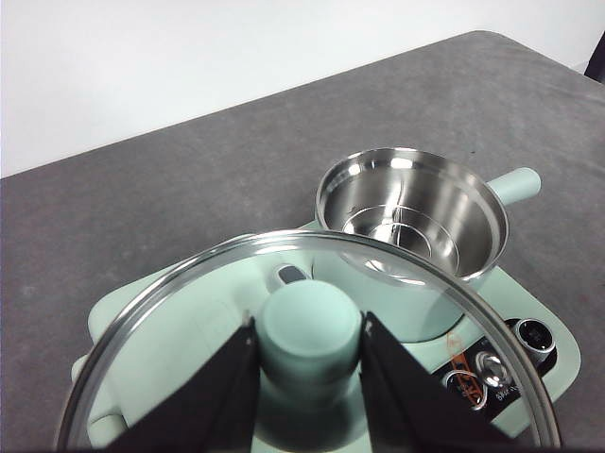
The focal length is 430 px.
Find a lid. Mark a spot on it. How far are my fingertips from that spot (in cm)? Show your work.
Where the fingertips would meet: at (312, 329), depth ≈ 12.3 cm
Lid: at (312, 296), depth ≈ 12.3 cm
Forward = object depth - fingertip depth = 12.3 - 12.3 = 0.0 cm
Right of the fingertips ≈ 0.0 cm
Down from the fingertips ≈ -0.9 cm
Distance = √(forward² + right² + down²) = √(0.0² + 0.0² + (-0.9)²) = 0.9 cm
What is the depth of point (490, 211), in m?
0.373
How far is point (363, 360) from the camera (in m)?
0.104
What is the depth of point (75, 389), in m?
0.145
